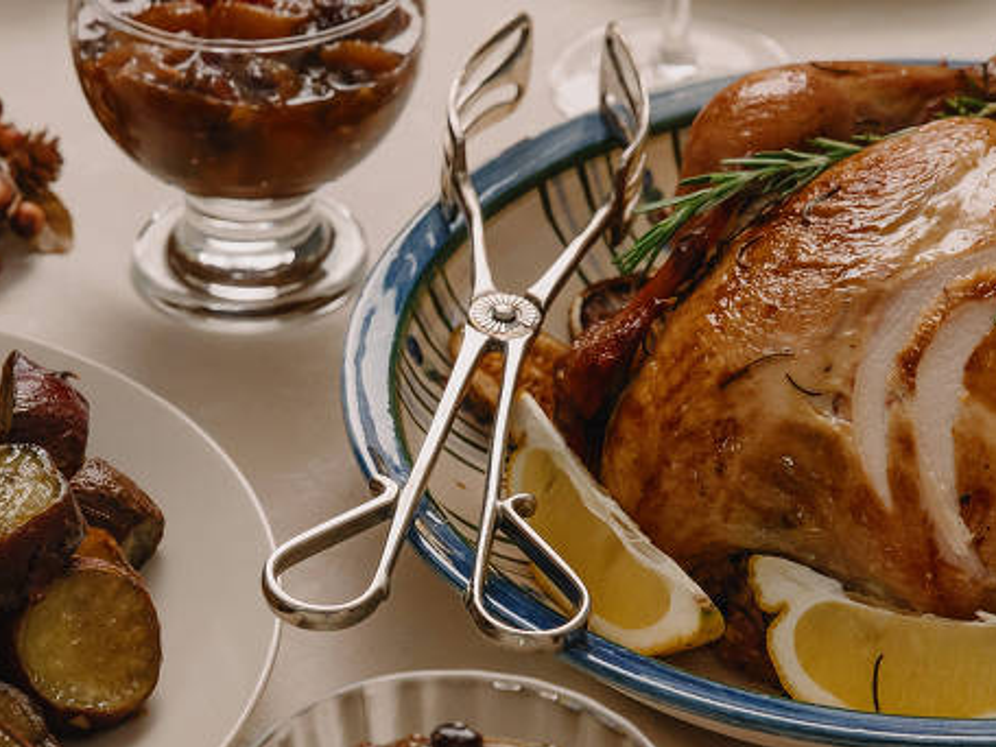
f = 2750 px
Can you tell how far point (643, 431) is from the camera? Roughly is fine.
69 cm
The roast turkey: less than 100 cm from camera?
yes
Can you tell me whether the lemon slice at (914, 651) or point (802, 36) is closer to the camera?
the lemon slice at (914, 651)
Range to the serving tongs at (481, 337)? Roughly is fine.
71 cm
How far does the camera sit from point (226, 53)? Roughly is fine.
78 cm
